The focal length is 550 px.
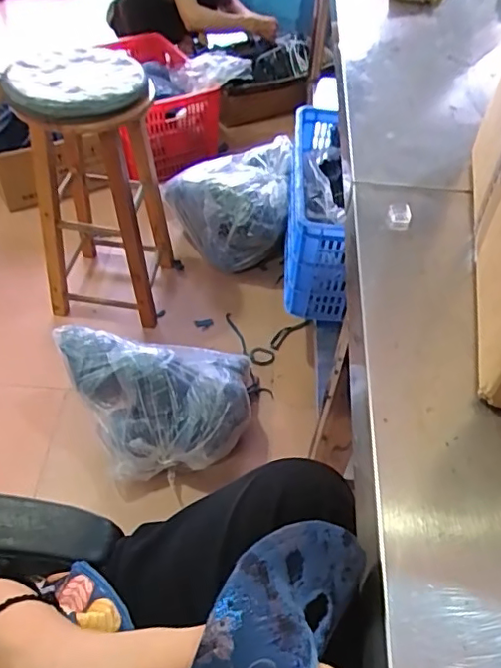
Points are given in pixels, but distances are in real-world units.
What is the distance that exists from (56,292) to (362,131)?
1.14m

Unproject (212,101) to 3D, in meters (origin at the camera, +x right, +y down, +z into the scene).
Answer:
(-0.127, -0.745, 1.896)

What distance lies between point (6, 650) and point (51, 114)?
1.11 m

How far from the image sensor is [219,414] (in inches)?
44.63

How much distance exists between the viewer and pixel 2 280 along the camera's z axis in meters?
1.76

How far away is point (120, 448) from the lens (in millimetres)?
1162

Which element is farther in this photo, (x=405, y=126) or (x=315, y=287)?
(x=315, y=287)

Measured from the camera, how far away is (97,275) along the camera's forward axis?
5.462ft

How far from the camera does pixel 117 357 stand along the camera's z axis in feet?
3.73

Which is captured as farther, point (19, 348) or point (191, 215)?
point (191, 215)

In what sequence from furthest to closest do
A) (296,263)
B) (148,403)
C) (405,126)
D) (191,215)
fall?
1. (191,215)
2. (296,263)
3. (148,403)
4. (405,126)

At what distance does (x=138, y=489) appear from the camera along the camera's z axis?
118.8cm

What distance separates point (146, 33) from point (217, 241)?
1.20 metres

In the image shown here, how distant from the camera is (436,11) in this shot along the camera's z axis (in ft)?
3.02

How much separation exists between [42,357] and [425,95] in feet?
3.70

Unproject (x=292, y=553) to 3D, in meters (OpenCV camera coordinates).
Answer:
(0.019, 0.099, 0.239)

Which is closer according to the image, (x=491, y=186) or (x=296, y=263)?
(x=491, y=186)

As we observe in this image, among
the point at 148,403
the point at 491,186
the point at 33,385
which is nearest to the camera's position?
the point at 491,186

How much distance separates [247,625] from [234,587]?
0.02 metres

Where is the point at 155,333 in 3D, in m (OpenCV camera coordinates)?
(-0.264, 0.004, 1.535)

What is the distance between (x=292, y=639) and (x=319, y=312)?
3.926 ft

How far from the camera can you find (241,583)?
0.665 ft

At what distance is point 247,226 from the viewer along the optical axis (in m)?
1.56
